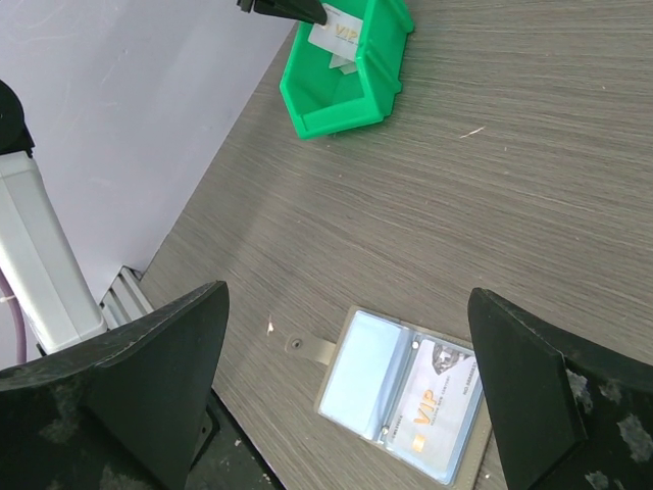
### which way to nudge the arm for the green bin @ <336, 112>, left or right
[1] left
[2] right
1

